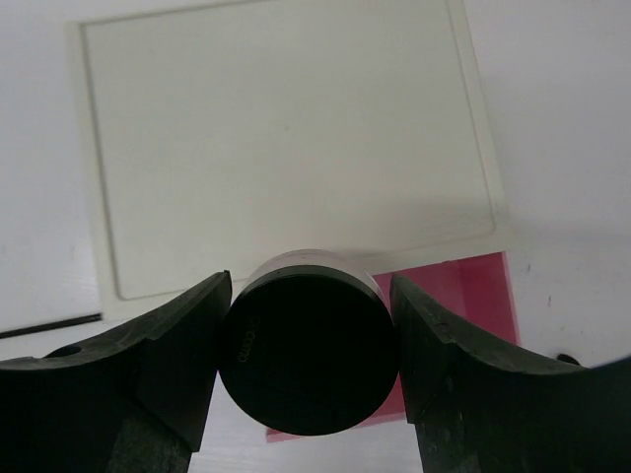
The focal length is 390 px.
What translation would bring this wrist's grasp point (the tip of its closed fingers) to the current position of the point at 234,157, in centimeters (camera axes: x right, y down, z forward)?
(-4.4, -6.2, 6.5)

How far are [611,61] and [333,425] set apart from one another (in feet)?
1.55

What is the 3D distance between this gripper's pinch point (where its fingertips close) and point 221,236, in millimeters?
82

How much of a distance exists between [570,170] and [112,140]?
0.41 metres

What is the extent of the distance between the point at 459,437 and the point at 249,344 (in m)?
0.07

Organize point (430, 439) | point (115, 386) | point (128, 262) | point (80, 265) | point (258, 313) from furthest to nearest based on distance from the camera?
point (80, 265) → point (128, 262) → point (258, 313) → point (430, 439) → point (115, 386)

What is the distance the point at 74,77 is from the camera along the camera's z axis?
0.705 ft

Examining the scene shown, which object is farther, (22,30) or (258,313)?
(22,30)

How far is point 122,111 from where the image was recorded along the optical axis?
0.21 meters

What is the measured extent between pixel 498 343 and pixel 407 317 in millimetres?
36

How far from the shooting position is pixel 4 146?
1.210 feet

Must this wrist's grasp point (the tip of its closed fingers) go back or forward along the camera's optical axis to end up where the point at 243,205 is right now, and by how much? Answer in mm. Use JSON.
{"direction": "forward", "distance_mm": 63}

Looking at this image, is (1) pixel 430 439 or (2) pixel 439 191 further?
(2) pixel 439 191

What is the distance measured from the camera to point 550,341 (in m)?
0.37

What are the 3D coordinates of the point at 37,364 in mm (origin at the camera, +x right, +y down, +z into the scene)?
(-46, 21, 62)

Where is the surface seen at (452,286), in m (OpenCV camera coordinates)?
(0.121, 0.050, 0.365)

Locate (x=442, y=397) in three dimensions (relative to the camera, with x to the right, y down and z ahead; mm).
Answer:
(26, 36, 83)

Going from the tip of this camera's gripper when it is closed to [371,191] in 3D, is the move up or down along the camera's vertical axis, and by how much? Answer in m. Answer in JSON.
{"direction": "up", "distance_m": 0.042}

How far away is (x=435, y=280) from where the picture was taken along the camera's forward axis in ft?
1.20

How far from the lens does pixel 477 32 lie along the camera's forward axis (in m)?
0.40

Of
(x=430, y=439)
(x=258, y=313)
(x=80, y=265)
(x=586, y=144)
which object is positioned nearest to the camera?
(x=430, y=439)

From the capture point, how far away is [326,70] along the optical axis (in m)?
0.22

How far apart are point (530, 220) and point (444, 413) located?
1.162ft

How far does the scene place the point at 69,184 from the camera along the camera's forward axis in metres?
0.37

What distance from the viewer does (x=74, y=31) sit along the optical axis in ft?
0.70

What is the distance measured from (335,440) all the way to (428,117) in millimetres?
298

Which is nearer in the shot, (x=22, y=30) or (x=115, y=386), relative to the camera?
(x=115, y=386)
